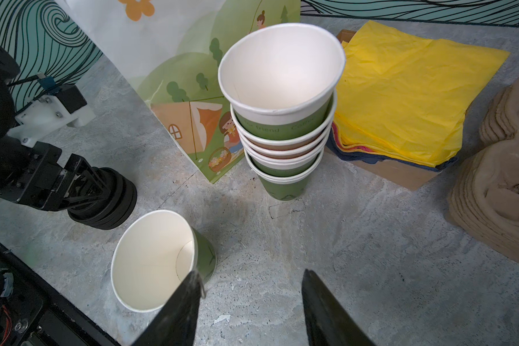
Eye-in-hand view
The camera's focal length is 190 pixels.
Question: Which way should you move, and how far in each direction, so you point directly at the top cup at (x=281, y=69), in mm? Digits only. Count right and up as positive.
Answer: 29, 86

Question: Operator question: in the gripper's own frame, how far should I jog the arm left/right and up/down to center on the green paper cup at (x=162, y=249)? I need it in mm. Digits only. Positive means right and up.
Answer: -117, -119

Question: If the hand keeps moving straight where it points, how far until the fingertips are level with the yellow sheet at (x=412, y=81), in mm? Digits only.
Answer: 269

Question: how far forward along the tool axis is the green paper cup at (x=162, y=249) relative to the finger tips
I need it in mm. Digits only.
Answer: 128

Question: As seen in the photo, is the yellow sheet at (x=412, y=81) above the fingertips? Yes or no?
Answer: Yes

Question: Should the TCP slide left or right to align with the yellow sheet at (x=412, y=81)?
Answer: right

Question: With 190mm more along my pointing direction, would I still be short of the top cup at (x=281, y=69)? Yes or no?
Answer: No

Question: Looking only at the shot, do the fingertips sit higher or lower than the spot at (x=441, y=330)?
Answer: Higher

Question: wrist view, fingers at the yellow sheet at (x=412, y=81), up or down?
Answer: up

